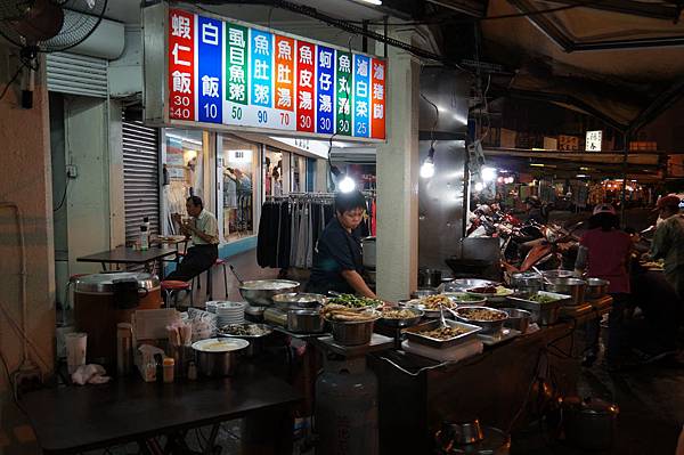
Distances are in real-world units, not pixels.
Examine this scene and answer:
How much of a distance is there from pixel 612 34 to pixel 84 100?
826 cm

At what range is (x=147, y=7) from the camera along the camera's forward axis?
425cm

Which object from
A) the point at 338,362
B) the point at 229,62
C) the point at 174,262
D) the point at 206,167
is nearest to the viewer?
the point at 338,362

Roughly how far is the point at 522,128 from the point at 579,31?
2134 cm

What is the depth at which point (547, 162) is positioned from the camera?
2288 centimetres

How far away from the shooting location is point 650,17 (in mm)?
5902

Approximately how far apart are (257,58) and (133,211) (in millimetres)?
6174

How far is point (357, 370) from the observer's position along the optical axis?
3658 millimetres

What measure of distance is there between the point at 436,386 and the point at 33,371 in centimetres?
291

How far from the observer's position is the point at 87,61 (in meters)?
8.53

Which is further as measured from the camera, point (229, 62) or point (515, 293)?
point (515, 293)

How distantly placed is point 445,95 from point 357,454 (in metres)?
6.19

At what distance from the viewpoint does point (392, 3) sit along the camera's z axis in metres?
6.12

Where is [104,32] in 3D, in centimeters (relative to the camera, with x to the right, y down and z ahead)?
(-380, -312, 836)

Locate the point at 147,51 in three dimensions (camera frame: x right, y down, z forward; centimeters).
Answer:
(-158, -143, 426)

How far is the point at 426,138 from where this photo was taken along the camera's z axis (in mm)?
8117

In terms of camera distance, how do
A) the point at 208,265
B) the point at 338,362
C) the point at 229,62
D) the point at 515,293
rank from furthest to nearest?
the point at 208,265
the point at 515,293
the point at 229,62
the point at 338,362

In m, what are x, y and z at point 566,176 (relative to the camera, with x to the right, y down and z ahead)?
(12.28, -2.81, 28.69)

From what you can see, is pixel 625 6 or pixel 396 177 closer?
pixel 625 6

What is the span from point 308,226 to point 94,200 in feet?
14.6

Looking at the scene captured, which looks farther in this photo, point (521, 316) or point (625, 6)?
point (625, 6)

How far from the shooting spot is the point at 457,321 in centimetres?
454

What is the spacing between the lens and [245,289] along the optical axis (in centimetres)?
468
